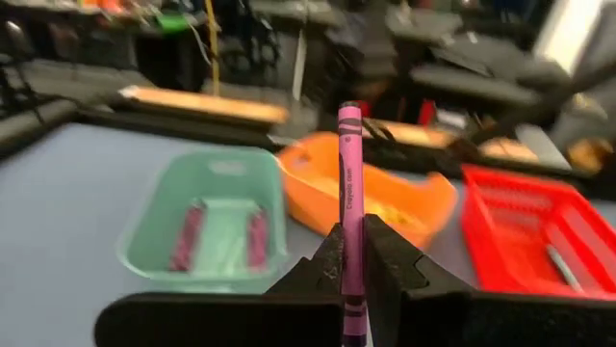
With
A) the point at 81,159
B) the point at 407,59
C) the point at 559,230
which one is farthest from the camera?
the point at 407,59

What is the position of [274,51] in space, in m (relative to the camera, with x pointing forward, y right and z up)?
(2.975, -0.344, 1.193)

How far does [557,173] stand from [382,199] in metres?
0.28

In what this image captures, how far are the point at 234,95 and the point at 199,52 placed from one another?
2.262ft

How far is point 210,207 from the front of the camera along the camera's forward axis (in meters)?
0.32

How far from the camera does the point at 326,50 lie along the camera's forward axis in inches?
14.12

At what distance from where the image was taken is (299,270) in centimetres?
6.7

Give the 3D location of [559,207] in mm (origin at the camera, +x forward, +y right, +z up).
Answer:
(318, 257, -32)

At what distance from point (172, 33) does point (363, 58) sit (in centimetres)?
164.1

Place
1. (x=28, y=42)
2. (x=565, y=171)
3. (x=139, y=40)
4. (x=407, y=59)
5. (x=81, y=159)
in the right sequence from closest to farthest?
1. (x=81, y=159)
2. (x=565, y=171)
3. (x=407, y=59)
4. (x=139, y=40)
5. (x=28, y=42)

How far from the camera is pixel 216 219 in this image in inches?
11.97

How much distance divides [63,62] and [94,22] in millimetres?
2066

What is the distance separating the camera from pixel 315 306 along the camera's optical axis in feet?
0.11

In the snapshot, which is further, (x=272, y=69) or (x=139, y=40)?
(x=272, y=69)

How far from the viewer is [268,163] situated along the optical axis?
0.31 meters

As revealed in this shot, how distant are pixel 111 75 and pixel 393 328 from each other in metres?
3.60

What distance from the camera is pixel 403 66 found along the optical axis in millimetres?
686

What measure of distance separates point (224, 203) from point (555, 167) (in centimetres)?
46.2

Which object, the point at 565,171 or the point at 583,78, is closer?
the point at 583,78

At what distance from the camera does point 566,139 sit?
61.7 cm

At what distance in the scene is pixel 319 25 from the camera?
677 mm

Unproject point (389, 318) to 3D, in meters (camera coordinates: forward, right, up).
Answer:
(0.063, 0.016, -0.029)

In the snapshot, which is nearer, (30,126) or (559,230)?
(559,230)
